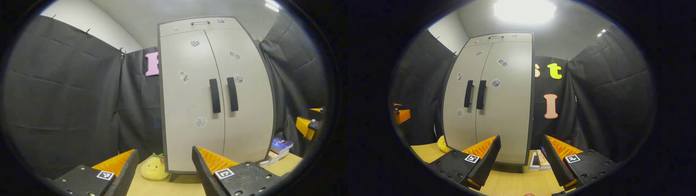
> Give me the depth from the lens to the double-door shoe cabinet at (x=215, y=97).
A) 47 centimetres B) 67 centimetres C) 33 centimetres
A) 47 centimetres
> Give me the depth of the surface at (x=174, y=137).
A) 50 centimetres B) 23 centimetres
A) 50 centimetres
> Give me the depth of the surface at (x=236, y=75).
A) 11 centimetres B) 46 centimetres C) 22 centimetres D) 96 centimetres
B) 46 centimetres
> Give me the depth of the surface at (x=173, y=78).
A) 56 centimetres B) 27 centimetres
A) 56 centimetres
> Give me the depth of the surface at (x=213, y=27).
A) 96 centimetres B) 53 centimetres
B) 53 centimetres
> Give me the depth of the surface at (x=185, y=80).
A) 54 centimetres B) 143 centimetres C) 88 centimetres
A) 54 centimetres
